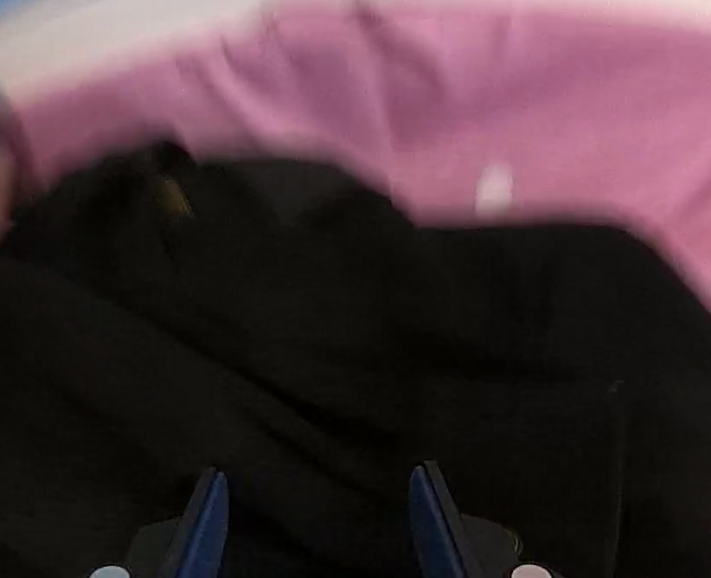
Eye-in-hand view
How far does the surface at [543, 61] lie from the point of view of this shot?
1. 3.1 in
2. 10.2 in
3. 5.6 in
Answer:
2.
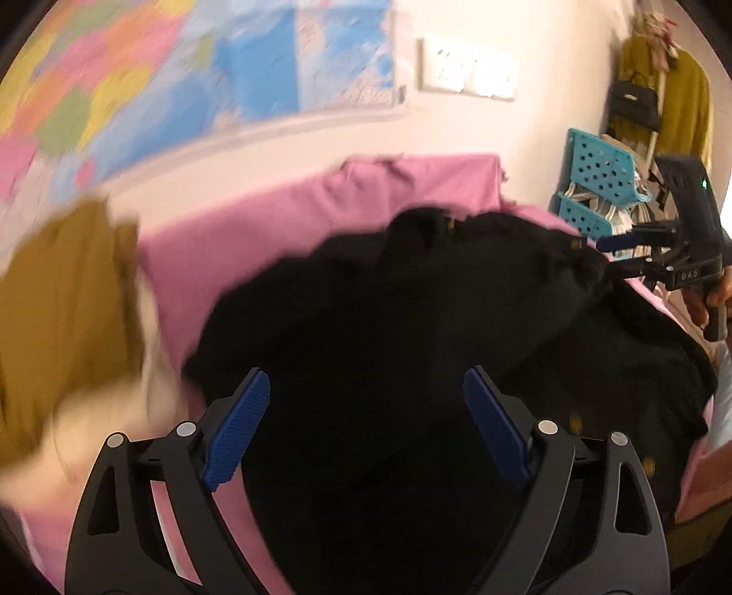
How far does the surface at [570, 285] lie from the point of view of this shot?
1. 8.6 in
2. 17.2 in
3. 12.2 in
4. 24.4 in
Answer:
1.
